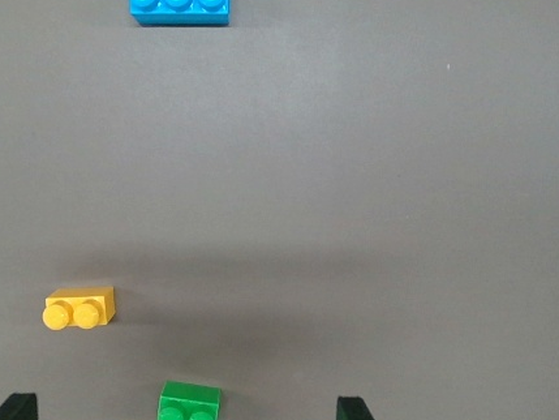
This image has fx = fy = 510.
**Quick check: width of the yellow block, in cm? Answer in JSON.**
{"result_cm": 4.0}

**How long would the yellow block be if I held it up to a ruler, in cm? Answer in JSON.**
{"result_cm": 7.0}

